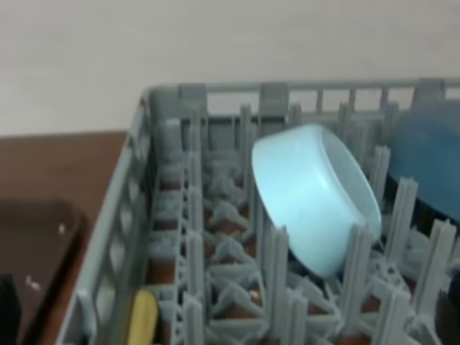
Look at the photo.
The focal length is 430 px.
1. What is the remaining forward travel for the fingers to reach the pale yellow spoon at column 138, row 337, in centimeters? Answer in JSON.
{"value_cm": 12.6}
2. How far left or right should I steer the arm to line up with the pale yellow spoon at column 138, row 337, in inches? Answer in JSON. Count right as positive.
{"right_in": -2.2}
